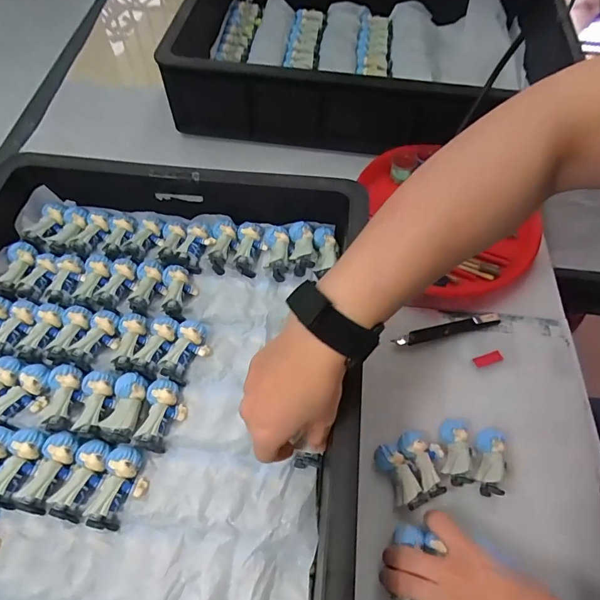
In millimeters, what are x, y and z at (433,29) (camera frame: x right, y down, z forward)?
(249, -506, 788)

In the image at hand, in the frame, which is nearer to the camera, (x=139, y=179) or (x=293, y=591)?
(x=293, y=591)

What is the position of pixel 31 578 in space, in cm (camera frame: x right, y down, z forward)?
(-20.4, 21.2, 32.2)

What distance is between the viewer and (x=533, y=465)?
0.420 meters

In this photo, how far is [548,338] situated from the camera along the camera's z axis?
1.640 feet

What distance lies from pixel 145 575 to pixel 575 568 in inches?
14.44

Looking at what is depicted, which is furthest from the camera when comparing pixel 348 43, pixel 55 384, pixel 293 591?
pixel 348 43

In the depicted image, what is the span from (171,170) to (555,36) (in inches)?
28.24

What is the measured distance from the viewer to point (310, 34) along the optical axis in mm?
771

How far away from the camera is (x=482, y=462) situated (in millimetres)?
411

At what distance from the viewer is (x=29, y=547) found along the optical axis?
0.336 meters

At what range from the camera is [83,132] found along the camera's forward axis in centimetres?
70.2

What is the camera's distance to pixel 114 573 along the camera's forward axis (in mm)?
331

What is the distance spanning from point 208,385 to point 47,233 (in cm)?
26.4

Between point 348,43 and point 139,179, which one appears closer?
point 139,179

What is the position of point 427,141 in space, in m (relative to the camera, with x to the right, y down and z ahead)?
(0.186, -0.231, 0.613)

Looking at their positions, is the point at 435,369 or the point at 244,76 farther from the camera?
the point at 244,76

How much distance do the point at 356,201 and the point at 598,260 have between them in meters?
0.669

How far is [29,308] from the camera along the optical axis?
427mm

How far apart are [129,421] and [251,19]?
0.762m

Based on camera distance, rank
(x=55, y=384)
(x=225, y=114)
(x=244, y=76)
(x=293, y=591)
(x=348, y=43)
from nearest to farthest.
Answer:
(x=293, y=591), (x=55, y=384), (x=244, y=76), (x=225, y=114), (x=348, y=43)

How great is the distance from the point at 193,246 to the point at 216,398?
17.0cm

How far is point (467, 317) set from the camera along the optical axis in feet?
1.694
